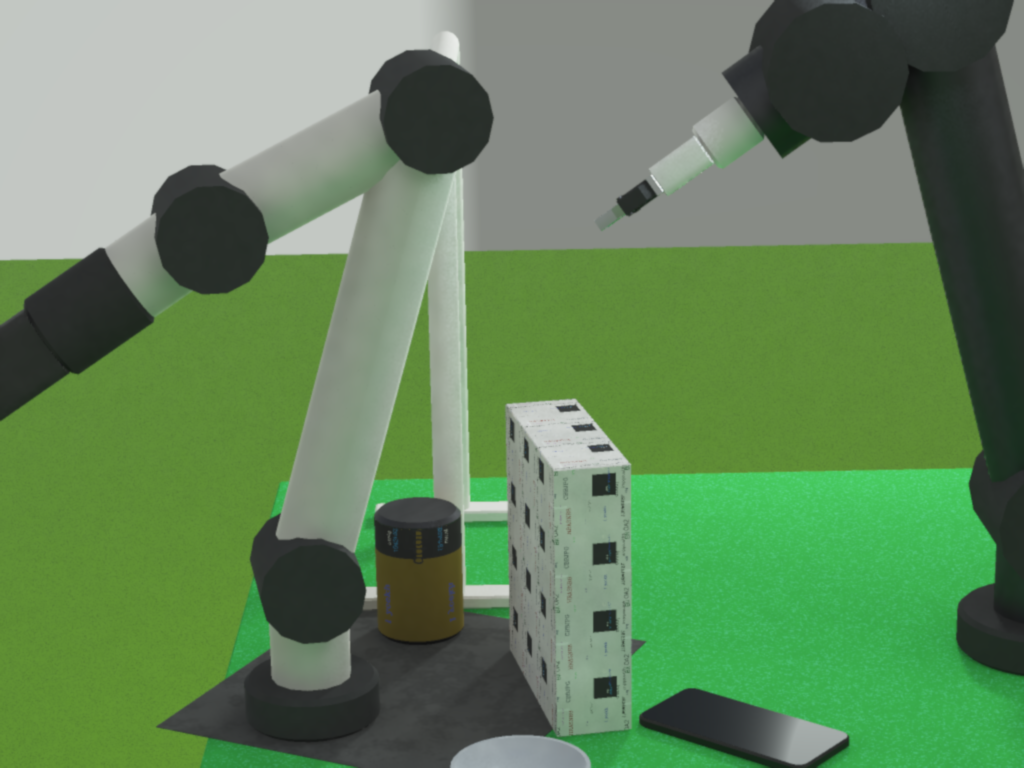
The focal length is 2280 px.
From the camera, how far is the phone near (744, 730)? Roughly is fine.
1.7 meters
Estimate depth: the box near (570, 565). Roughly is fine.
1.7 meters
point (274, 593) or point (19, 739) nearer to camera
Point (274, 593)
